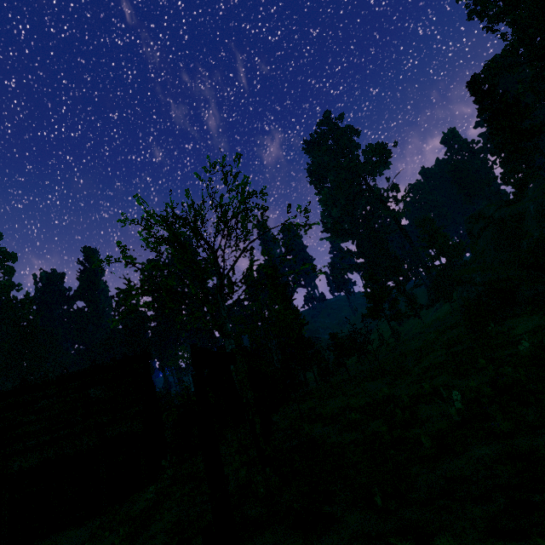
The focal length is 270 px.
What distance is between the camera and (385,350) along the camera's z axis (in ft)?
179

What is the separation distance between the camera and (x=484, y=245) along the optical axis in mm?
31016

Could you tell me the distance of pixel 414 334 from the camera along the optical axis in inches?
1484

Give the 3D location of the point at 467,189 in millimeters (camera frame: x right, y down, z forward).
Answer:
(51234, -21766, 71438)

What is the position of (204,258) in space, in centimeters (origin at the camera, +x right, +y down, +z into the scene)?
(-511, -106, 2058)

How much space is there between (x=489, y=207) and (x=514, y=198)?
2654 mm

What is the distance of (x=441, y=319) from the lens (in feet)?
121

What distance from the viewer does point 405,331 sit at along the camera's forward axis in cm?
5847

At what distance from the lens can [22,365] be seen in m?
56.4

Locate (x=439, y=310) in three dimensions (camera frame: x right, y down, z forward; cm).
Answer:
(2948, 668, 4800)

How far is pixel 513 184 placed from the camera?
1656 inches

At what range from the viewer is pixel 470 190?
7112cm

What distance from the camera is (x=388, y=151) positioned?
6538cm

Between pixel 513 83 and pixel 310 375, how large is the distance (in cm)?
9841
